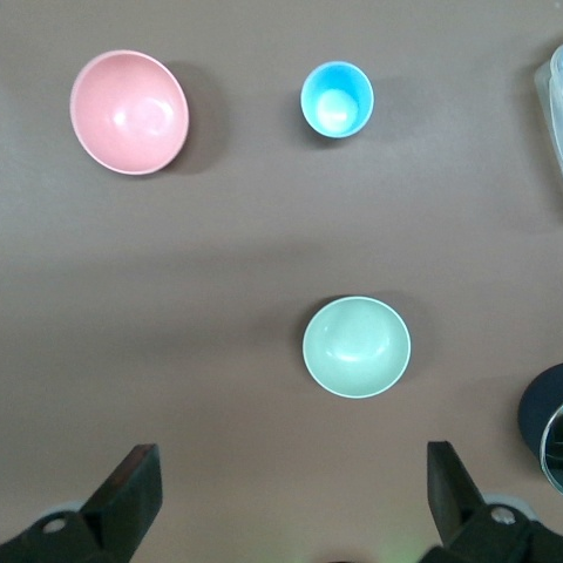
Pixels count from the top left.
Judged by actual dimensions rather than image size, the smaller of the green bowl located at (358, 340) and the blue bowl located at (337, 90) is the blue bowl.
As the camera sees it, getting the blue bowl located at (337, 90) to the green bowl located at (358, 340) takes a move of 31mm to the right, 307mm down and 78mm forward.
